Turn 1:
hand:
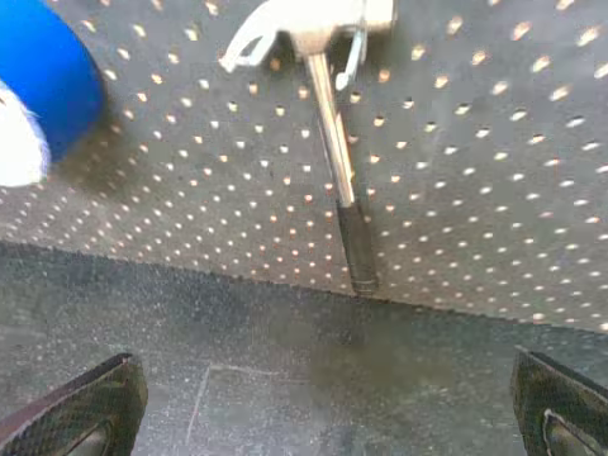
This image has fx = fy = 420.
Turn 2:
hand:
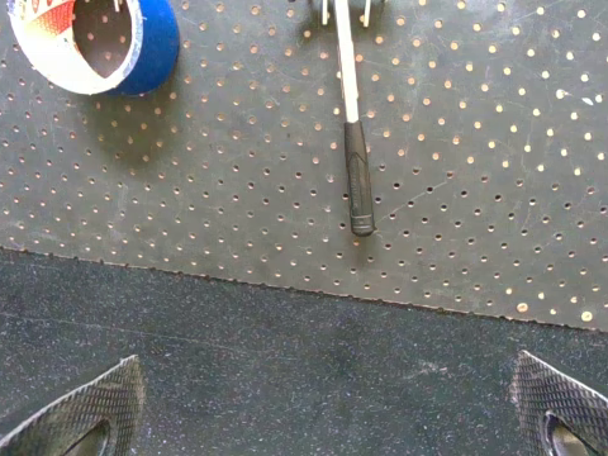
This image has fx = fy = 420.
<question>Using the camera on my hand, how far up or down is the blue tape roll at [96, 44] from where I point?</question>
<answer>up 2.0 in</answer>
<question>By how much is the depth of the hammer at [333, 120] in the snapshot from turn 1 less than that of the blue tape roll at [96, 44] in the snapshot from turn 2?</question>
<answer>4.4 in</answer>
